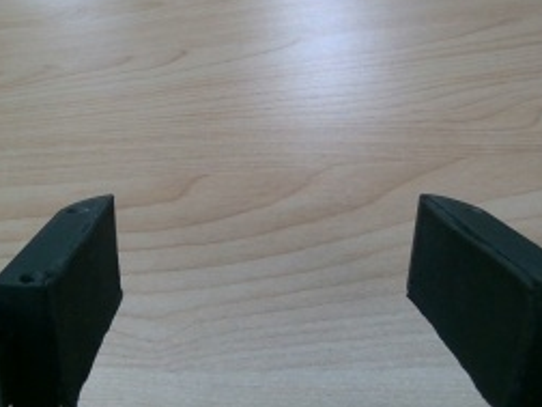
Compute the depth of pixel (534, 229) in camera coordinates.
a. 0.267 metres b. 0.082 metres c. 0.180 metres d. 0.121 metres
c. 0.180 metres
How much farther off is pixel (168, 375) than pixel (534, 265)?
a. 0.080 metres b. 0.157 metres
a. 0.080 metres
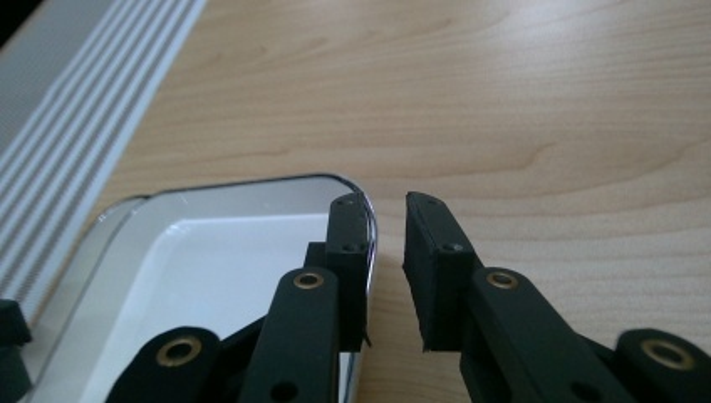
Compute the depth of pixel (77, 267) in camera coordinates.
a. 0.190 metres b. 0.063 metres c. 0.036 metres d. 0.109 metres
a. 0.190 metres
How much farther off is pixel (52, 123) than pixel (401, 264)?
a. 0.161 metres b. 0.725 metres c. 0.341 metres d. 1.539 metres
a. 0.161 metres
